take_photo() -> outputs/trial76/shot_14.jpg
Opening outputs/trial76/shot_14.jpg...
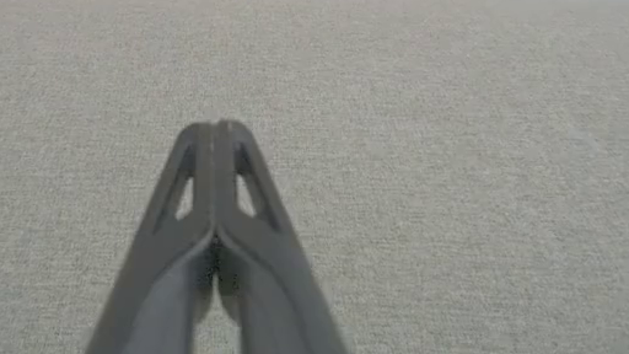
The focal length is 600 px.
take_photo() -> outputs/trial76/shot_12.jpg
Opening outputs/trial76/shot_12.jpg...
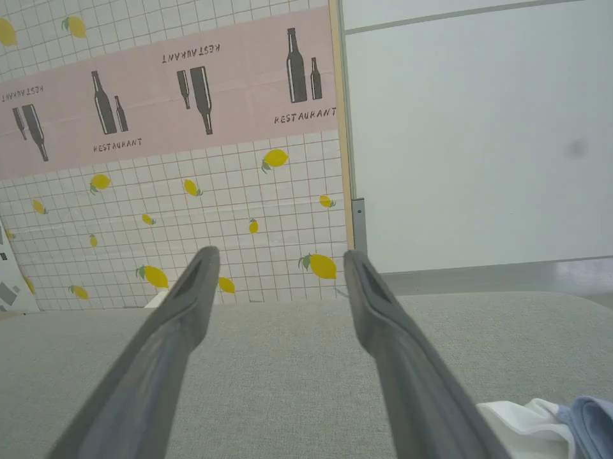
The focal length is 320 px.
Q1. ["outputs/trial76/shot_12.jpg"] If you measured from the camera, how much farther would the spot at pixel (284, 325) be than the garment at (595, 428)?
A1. Approx. 22.0 cm.

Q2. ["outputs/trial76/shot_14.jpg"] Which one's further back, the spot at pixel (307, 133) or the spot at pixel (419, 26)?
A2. The spot at pixel (419, 26).

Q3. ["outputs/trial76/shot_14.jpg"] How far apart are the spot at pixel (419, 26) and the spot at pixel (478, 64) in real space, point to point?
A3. Approx. 6.1 cm.

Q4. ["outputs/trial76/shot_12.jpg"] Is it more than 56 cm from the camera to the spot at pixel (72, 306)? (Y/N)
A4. Y.

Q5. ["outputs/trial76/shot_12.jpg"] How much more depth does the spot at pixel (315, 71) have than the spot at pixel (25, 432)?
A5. Approx. 56.8 cm.

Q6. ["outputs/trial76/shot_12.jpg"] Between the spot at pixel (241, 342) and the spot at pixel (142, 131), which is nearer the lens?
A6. The spot at pixel (241, 342).

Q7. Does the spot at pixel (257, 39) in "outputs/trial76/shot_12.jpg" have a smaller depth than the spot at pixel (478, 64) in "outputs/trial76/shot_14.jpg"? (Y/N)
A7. N.

